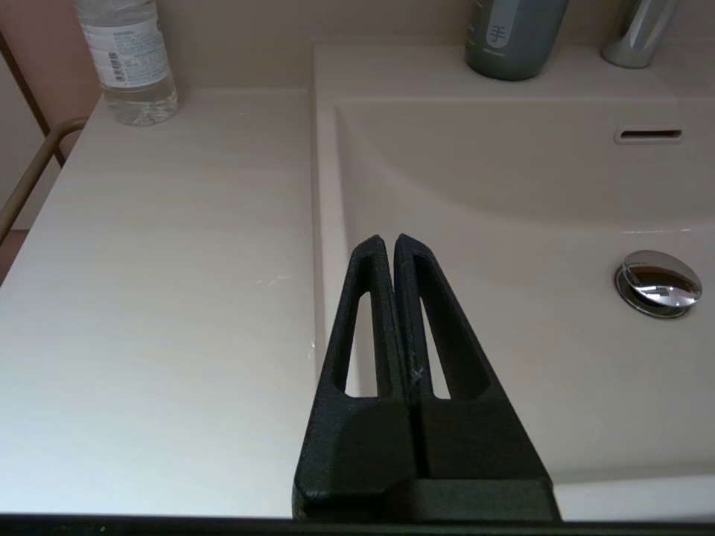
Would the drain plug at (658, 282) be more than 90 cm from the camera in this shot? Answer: No
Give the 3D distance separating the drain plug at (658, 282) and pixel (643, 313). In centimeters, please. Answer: 3.3 cm
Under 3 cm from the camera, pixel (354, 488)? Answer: No
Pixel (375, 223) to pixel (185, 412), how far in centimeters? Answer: 21.9 cm
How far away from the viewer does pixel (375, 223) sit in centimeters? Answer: 41.8 cm
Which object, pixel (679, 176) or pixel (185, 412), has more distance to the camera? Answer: Pixel (679, 176)
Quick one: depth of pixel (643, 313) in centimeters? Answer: 41.9 cm
